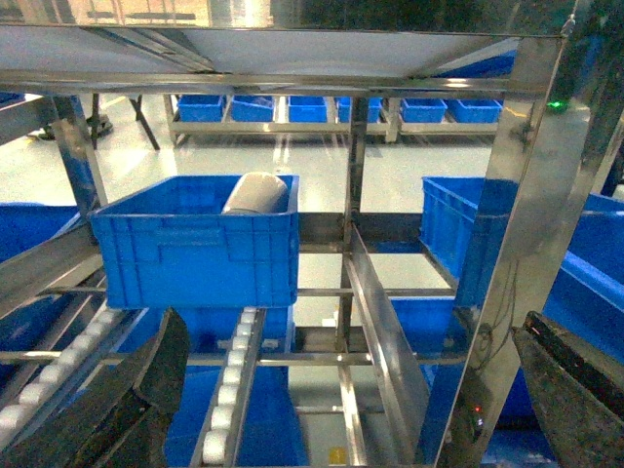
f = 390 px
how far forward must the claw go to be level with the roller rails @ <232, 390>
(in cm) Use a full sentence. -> To be level with the roller rails @ <232, 390>, the gripper must still advance 24.9 centimeters.
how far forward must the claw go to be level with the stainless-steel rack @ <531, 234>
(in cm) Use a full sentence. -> To be level with the stainless-steel rack @ <531, 234>, the gripper must still advance 10.4 centimeters.
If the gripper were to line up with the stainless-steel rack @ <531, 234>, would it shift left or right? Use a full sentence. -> Aligning the TCP with the stainless-steel rack @ <531, 234> requires a shift to the right.
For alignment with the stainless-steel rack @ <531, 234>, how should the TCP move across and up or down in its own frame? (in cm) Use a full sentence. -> In the tool frame, pointing the fingers straight at the stainless-steel rack @ <531, 234> calls for a shift of 10.4 centimeters to the right and 3.1 centimeters down.
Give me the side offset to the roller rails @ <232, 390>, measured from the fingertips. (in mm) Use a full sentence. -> Seen from the wrist camera, the roller rails @ <232, 390> is offset from the fingertips by 115 millimeters to the left.
